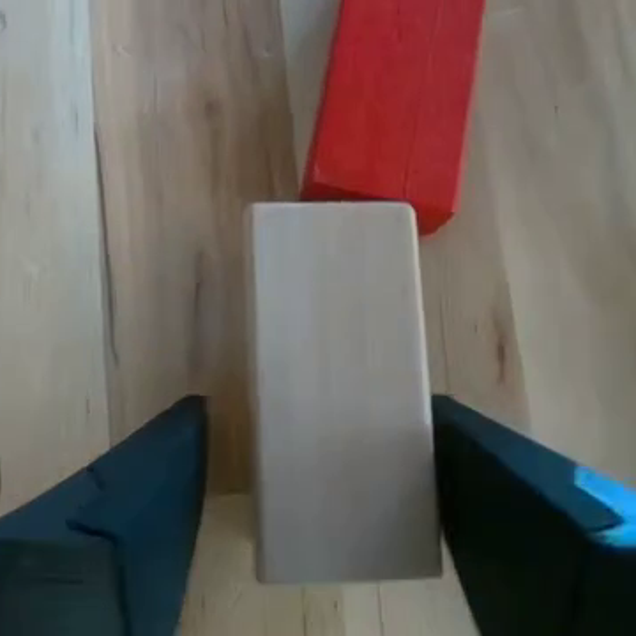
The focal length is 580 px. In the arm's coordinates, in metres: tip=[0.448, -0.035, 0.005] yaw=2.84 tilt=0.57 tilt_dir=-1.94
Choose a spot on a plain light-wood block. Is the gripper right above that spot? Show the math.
Plain light-wood block: at (336, 389)
Spot straight below the gripper: (323, 417)
Error right in the image ≈ 0.000 m
Error up in the image ≈ 0.004 m
Image right, in the arm's axes = (cos(yaw), sin(yaw)) = (cos(2.84), sin(2.84)) = (-0.955, 0.297)
Image up, in the arm's axes = (-sin(yaw), cos(yaw)) = (-0.297, -0.955)
Move = error right * image right + error up * image up = 0.000 * (-0.955, 0.297) + 0.004 * (-0.297, -0.955) = (-0.001, -0.004) m
Goal = tip + move = (0.448, -0.035) + (-0.001, -0.004) = (0.447, -0.039) m
Distance to move = sqrt((-0.001)^2 + (-0.004)^2) = 0.004 m
Lined up (within 0.02 m)? 0.004 < 0.02, so yes
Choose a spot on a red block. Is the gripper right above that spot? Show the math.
Red block: at (394, 106)
Spot straight below the gripper: (323, 417)
Error right in the image ≈ 0.015 m
Error up in the image ≈ 0.063 m
Image right, in the arm's axes = (cos(yaw), sin(yaw)) = (cos(2.84), sin(2.84)) = (-0.955, 0.297)
Image up, in the arm's axes = (-sin(yaw), cos(yaw)) = (-0.297, -0.955)
Move = error right * image right + error up * image up = 0.015 * (-0.955, 0.297) + 0.063 * (-0.297, -0.955) = (-0.033, -0.056) m
Goal = tip + move = (0.448, -0.035) + (-0.033, -0.056) = (0.415, -0.091) m
Distance to move = sqrt((-0.033)^2 + (-0.056)^2) = 0.065 m
Lined up (within 0.02 m)? 0.065 >= 0.02, so no
